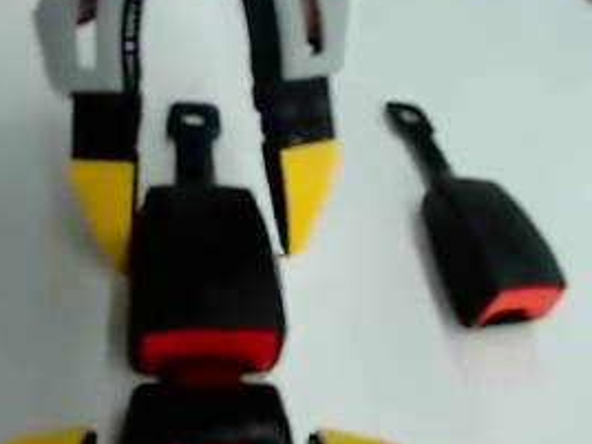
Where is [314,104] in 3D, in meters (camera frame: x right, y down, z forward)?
(0.007, -0.038, 0.151)

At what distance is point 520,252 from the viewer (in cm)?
18.3

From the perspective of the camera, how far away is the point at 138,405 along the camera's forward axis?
0.379 ft

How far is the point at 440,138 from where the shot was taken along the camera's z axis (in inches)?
11.03

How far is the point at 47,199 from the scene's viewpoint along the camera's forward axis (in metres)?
0.186

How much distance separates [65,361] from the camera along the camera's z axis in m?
0.142

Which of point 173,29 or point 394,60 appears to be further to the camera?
point 394,60

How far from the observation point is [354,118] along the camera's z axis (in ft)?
0.896

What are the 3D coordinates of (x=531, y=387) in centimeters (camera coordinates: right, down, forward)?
(10.6, 6.9, 17.6)

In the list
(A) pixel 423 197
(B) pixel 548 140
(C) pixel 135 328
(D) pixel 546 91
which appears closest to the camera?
(C) pixel 135 328

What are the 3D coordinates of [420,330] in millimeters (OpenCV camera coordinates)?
(53, 43, 184)

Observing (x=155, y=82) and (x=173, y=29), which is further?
(x=173, y=29)

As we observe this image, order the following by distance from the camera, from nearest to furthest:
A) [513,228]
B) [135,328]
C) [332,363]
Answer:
1. [135,328]
2. [332,363]
3. [513,228]

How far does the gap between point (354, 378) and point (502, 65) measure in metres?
0.354

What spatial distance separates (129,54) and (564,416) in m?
0.224

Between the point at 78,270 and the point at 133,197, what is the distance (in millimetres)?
44

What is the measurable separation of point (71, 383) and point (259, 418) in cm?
6.8

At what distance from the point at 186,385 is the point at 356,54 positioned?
28.0 centimetres

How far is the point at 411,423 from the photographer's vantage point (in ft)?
0.513

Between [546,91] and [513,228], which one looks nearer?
[513,228]

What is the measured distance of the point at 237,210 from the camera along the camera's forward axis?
0.554 feet

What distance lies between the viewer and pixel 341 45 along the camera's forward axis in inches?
5.70

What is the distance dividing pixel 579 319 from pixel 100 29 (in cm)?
24.9
